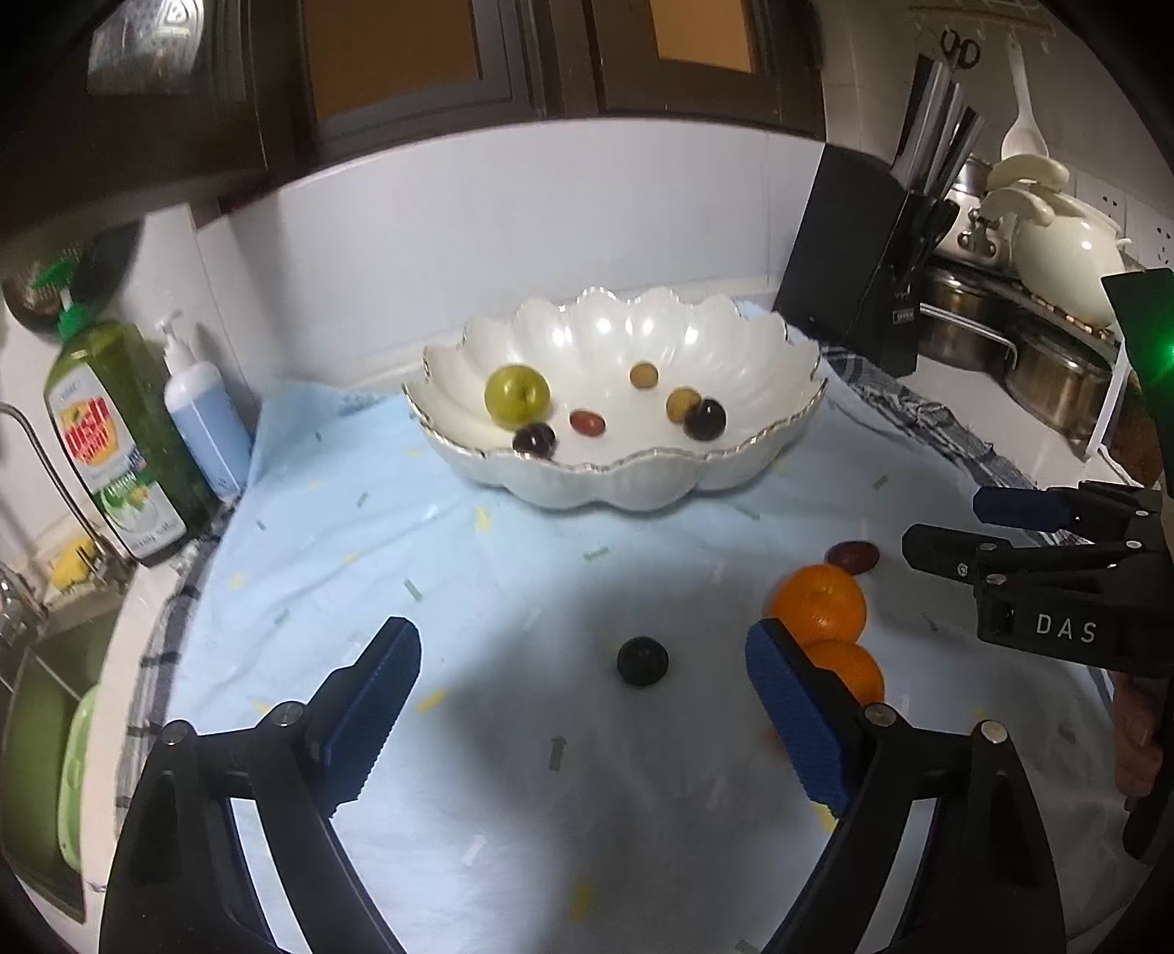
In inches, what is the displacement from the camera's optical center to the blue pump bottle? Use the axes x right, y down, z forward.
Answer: (-12.4, -2.6, 10.7)
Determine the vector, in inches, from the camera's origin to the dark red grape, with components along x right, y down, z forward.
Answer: (5.6, 1.2, 8.0)
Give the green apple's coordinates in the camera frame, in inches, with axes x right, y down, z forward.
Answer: (-1.8, -2.8, 12.1)
